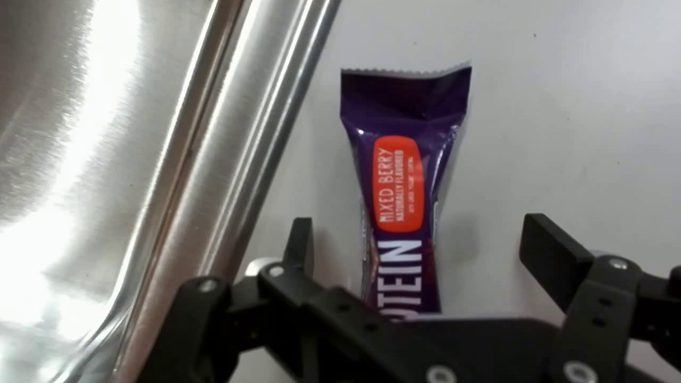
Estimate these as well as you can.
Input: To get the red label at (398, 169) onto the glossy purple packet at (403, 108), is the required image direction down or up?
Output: up
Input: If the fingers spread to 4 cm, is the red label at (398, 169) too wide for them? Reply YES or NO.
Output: NO
